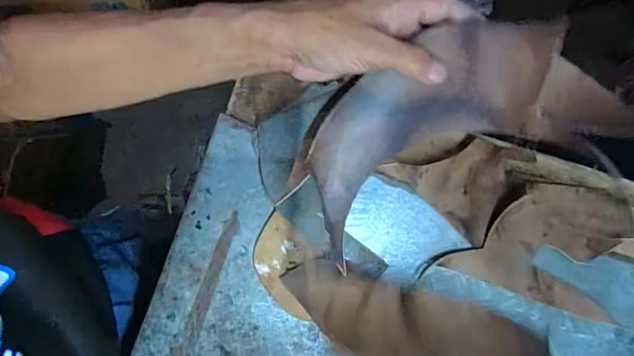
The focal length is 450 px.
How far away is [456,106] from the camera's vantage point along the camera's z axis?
0.322m

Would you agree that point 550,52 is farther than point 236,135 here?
No

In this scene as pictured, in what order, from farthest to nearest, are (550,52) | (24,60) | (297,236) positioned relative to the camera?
(297,236) → (24,60) → (550,52)

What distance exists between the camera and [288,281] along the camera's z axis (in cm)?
49.8

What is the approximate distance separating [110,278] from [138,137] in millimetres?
261

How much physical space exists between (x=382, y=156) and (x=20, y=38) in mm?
274

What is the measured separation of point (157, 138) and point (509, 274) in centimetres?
52.8

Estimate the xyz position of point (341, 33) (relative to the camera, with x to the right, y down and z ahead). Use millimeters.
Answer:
(16, -93, 290)

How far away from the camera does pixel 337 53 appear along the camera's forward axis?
29.4 cm

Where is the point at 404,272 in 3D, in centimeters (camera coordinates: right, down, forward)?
(9.9, 10.8, 50.9)

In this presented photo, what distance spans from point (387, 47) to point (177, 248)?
1.085ft

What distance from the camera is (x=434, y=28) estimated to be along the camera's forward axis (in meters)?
0.322

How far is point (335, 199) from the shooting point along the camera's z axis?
0.358m

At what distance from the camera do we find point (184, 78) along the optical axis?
0.343 meters

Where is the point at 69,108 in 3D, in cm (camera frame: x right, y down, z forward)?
(-20.5, -5.8, 37.0)

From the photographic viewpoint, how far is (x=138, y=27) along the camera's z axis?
314 mm

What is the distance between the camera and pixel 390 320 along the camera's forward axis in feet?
1.289

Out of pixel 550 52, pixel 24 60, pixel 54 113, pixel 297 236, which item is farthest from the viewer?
pixel 297 236

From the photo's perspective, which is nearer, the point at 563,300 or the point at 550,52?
the point at 550,52

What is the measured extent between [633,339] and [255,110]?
50.7 cm

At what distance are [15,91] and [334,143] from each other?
0.247 metres

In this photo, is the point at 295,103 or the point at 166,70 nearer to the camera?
the point at 166,70

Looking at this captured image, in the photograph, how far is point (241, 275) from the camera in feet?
1.634
